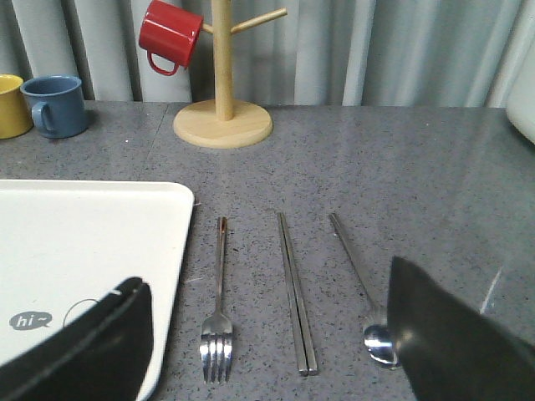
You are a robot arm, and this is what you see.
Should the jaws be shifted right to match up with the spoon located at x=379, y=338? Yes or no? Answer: Yes.
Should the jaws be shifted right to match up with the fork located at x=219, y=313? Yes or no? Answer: No.
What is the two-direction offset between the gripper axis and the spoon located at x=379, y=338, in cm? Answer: Move the gripper 8.6 cm right and 15.3 cm down.
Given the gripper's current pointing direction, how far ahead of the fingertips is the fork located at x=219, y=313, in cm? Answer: It's 18.6 cm.
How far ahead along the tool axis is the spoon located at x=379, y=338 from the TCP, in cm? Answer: Roughly 16.8 cm.
